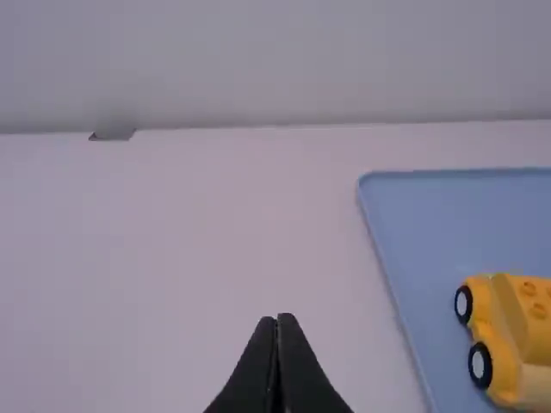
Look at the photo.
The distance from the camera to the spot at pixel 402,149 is 0.48m.
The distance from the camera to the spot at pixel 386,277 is 0.31m.
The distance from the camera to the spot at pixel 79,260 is 0.33m.
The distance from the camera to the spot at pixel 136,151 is 0.49m.
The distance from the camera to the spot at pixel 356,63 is 0.51m.
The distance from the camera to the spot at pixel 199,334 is 0.27m.
